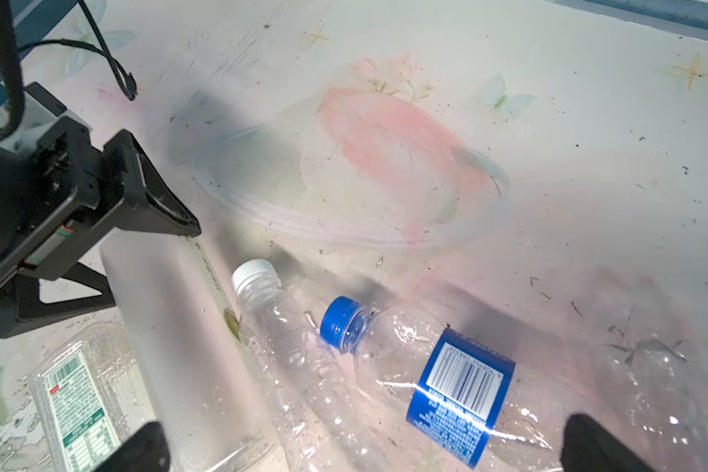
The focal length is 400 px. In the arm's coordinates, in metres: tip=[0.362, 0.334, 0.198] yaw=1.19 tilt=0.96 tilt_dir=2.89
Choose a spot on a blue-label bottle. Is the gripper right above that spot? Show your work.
Blue-label bottle: at (459, 391)
Spot straight below the gripper: (407, 436)
Gap right in the image ≈ 0.031 m
Gap up in the image ≈ 0.019 m
Image right, in the arm's axes = (cos(yaw), sin(yaw)) = (cos(1.19), sin(1.19)) = (0.372, 0.928)
Image up, in the arm's axes = (-sin(yaw), cos(yaw)) = (-0.928, 0.372)
Move = gap right · image right + gap up · image up = 0.031 · (0.372, 0.928) + 0.019 · (-0.928, 0.372) = (-0.006, 0.036) m
Target = tip + move = (0.362, 0.334) + (-0.006, 0.036) = (0.356, 0.370) m
Length of the move = √((-0.006)² + 0.036²) = 0.036 m
Lined up (within 0.02 m)? 0.036 ≥ 0.02, so no
